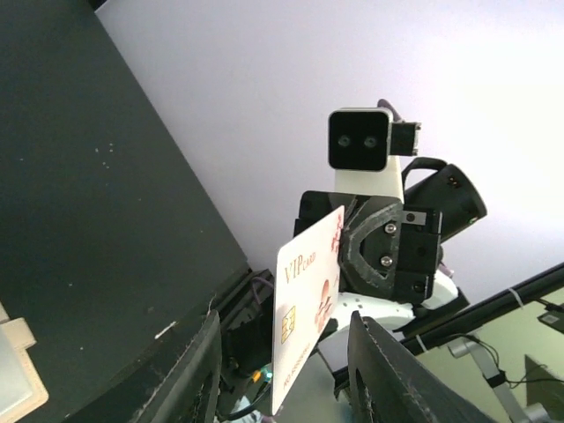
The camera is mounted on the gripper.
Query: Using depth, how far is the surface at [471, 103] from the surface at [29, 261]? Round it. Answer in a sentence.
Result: Between the surface at [471, 103] and the surface at [29, 261], the distance is 72cm.
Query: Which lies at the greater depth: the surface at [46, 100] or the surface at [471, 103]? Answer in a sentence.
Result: In this photo, of the surface at [46, 100] and the surface at [471, 103], the more distant one is the surface at [471, 103].
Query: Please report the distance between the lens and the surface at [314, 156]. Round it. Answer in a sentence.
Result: The surface at [314, 156] appears at a camera distance of 73cm.
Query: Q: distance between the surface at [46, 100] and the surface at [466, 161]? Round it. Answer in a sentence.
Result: The vector from the surface at [46, 100] to the surface at [466, 161] has a length of 69cm.
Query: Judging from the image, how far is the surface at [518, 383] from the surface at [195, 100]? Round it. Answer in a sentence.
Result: Measured in 3D, the distance from the surface at [518, 383] to the surface at [195, 100] is 98cm.
